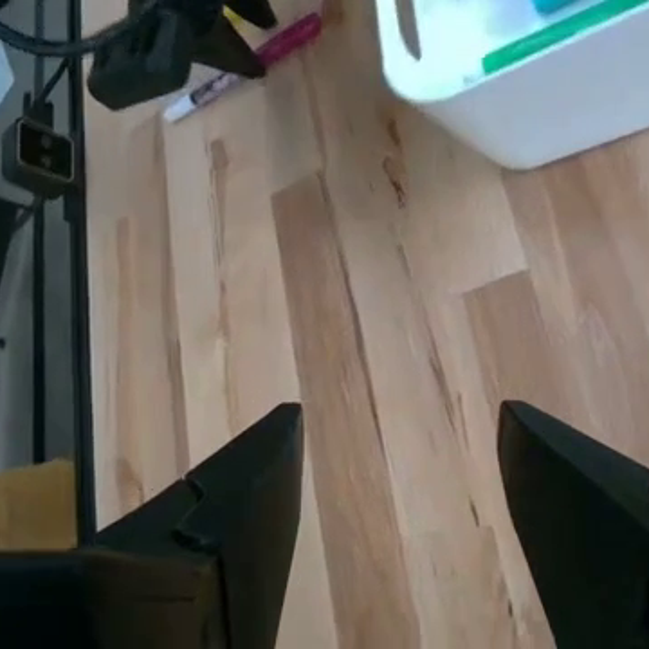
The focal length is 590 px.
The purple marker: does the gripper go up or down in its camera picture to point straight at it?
Up
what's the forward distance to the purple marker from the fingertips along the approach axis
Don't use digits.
Thirty centimetres
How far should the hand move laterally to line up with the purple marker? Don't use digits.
Five centimetres to the left
